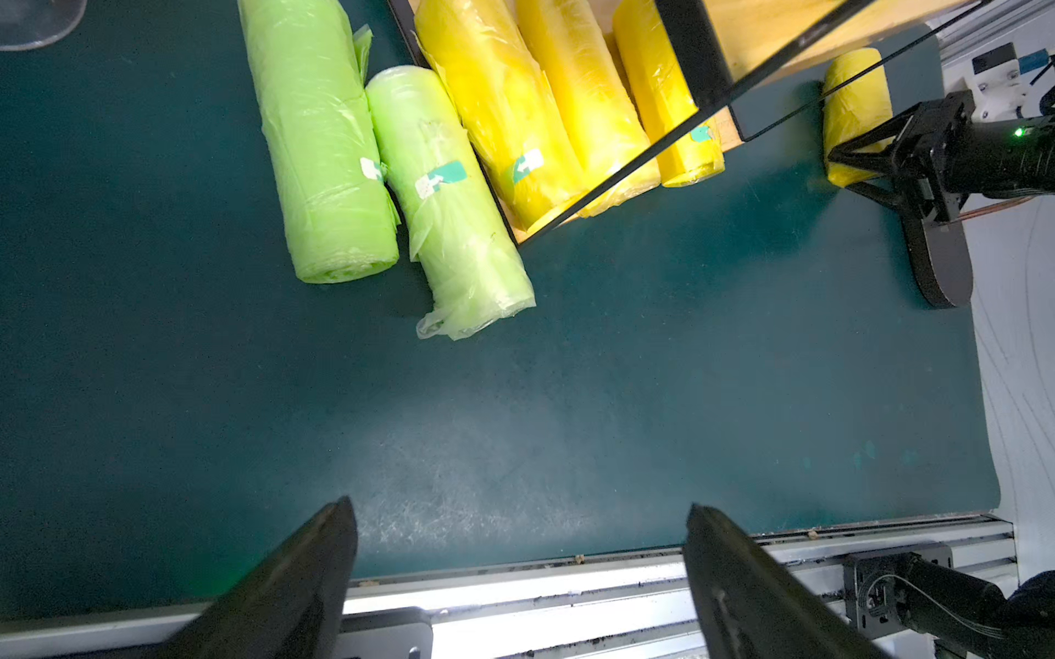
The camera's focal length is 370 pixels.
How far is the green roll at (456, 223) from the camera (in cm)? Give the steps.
Physical size ≈ 14.0 cm
Opposite edges: (424, 68), (479, 329)
Apparent size = √((479 - 424)² + (329 - 68)²) = 267 px
Distance = focal length · physical size / apparent size = 370 · 14.0 / 267 = 19.4 cm
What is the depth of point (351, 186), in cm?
17.9
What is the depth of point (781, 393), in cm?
35.7
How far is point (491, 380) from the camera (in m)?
0.247
